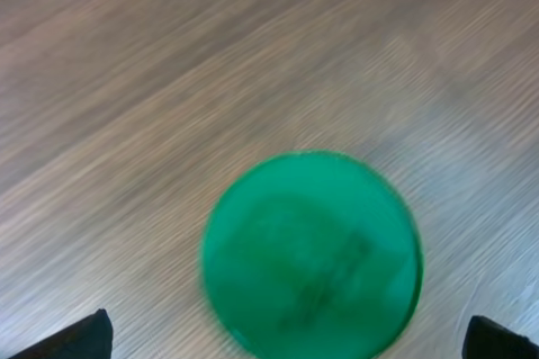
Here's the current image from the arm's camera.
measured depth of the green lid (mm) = 189
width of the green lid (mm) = 115
